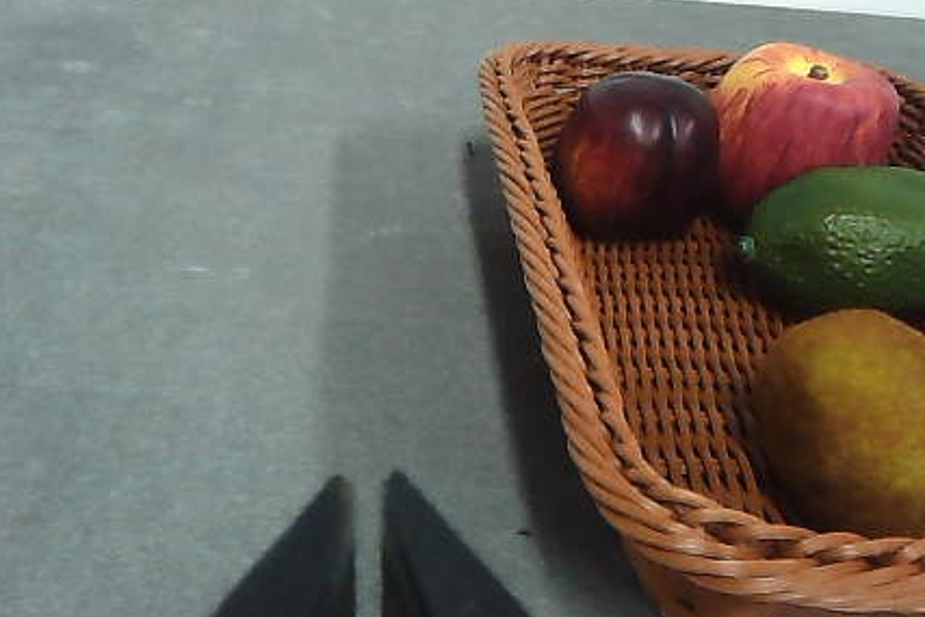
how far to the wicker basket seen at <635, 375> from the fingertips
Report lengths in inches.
I estimate 8.5 in.
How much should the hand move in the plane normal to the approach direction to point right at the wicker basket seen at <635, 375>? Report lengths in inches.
The sideways and vertical offset from the gripper's axis to the wicker basket seen at <635, 375> is 3.4 in to the right and 3.0 in down.
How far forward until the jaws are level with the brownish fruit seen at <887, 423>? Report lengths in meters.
Something like 0.114 m.
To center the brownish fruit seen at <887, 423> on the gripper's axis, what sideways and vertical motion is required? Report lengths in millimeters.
The in-plane displacement from the gripper axis to the brownish fruit seen at <887, 423> amounts to 129 mm to the right and 52 mm down.
